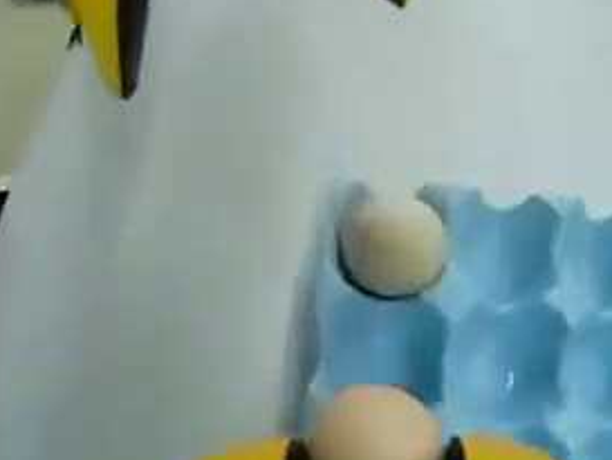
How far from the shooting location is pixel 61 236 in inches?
9.55

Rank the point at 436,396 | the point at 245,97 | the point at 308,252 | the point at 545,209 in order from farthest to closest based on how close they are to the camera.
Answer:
the point at 245,97
the point at 308,252
the point at 545,209
the point at 436,396

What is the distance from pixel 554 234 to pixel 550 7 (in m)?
0.197

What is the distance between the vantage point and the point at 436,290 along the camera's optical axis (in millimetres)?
166

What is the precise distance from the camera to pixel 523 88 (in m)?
0.245

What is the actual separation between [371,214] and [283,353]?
2.92 inches

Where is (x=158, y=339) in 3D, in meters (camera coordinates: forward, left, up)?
(0.212, 0.071, -0.052)

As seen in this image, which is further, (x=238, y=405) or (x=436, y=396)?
(x=238, y=405)

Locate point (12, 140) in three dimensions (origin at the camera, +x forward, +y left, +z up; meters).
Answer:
(0.824, 0.612, 0.175)

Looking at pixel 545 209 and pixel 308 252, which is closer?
pixel 545 209

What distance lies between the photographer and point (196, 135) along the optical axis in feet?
0.843

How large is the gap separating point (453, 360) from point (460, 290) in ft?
0.085

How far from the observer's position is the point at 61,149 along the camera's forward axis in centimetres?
26.9

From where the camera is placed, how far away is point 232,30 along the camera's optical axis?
11.42 inches

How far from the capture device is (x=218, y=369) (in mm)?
203

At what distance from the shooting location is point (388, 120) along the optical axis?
0.805 ft

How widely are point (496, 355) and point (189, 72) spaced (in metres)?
0.236

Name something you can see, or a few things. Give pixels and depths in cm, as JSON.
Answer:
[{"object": "egg tray", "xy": [550, 337], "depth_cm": 15.9}]
